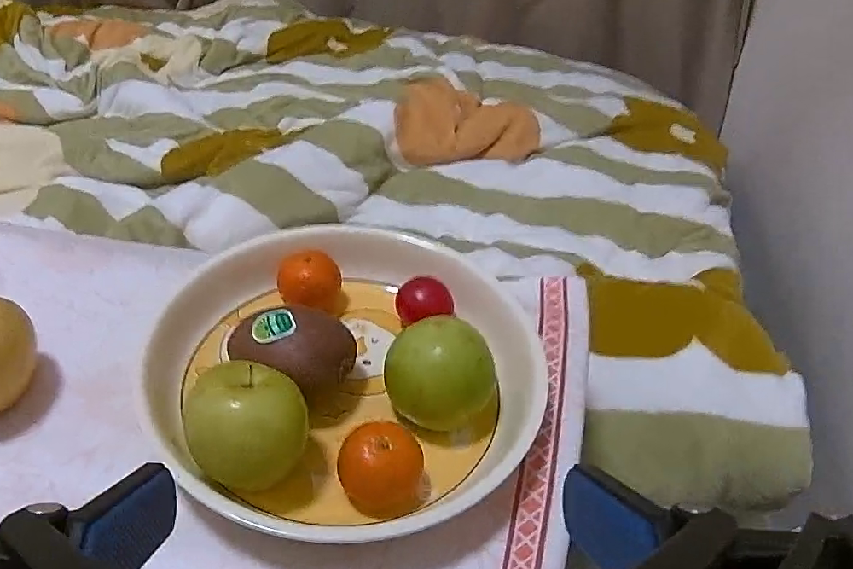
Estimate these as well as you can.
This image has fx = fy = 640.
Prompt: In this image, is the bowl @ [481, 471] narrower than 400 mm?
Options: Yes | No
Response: Yes

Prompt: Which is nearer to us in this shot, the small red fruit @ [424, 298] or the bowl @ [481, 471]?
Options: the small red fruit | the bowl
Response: the bowl

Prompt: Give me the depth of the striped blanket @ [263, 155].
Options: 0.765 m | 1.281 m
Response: 0.765 m

